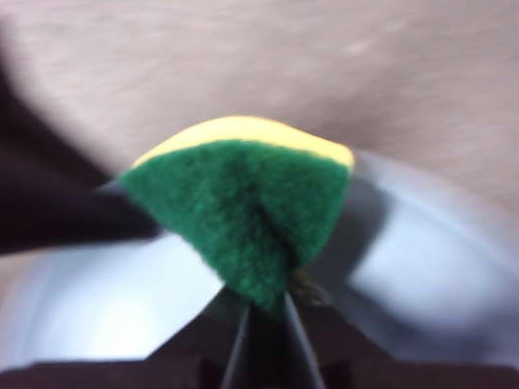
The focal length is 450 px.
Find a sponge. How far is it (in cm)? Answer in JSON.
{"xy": [242, 206], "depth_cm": 10.3}
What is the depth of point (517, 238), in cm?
29.0
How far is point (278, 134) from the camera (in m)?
0.11
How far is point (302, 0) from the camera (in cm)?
43.8
